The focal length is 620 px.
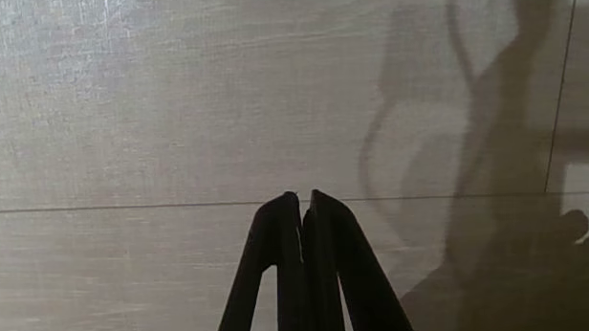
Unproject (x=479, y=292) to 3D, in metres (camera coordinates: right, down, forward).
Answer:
(0.141, 0.097, 0.481)

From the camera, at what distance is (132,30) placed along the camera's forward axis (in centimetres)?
41.4

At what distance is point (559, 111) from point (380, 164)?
0.408ft

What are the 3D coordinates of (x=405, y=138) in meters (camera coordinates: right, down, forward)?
(0.076, -0.018, 0.444)

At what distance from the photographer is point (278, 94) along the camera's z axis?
0.431 metres

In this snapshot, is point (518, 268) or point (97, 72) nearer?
point (97, 72)

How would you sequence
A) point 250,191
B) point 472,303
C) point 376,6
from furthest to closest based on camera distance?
point 472,303 → point 250,191 → point 376,6

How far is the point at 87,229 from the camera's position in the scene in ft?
1.485

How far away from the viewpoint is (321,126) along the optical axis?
1.441 feet

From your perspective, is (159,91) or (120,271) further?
(120,271)

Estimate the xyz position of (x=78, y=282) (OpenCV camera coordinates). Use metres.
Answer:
(-0.166, 0.090, 0.465)

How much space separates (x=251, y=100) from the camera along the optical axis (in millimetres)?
431

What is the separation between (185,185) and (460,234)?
0.205 meters

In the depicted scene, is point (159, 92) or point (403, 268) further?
point (403, 268)

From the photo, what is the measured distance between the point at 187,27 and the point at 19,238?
0.202 meters

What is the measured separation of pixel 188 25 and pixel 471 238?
0.252 metres

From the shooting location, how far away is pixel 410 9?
41.9 centimetres

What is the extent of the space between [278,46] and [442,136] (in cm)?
12.8

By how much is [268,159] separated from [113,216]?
0.399 feet

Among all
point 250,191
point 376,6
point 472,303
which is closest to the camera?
point 376,6

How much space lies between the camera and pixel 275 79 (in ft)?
1.406

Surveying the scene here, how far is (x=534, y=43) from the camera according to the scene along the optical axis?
429 millimetres

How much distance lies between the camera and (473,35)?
42.6 cm
